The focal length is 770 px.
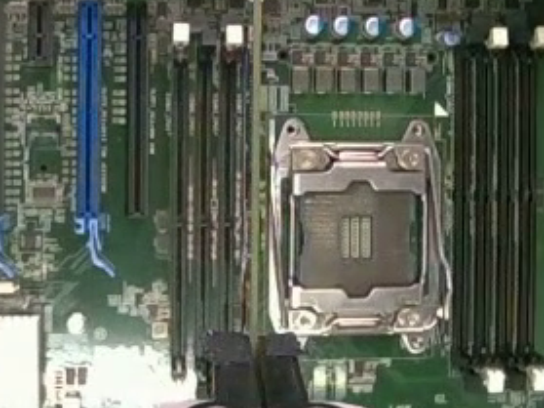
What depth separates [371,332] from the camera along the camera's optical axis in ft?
1.139

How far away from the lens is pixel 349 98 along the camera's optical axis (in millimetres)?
338

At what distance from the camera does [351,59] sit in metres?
0.336

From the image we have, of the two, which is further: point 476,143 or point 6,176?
point 476,143

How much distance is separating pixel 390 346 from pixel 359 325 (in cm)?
1.9

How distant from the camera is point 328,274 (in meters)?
0.343

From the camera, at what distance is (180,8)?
1.061ft

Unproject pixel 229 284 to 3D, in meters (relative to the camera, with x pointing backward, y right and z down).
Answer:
(-0.337, -0.019, 0.034)

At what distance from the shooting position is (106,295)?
332 mm

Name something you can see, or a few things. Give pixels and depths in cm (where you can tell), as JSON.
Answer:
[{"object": "ram", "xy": [254, 127]}, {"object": "processor socket", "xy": [357, 225], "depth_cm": 34.3}]

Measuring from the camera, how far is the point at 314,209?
339 millimetres

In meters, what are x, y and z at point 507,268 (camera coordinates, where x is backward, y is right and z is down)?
(-0.355, 0.105, 0.028)

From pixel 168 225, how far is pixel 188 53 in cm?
7.4

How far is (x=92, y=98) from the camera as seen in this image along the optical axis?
1.049 feet

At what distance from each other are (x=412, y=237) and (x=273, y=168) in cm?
6.9

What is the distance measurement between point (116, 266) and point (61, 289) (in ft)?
0.083

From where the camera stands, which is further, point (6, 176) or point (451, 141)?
point (451, 141)
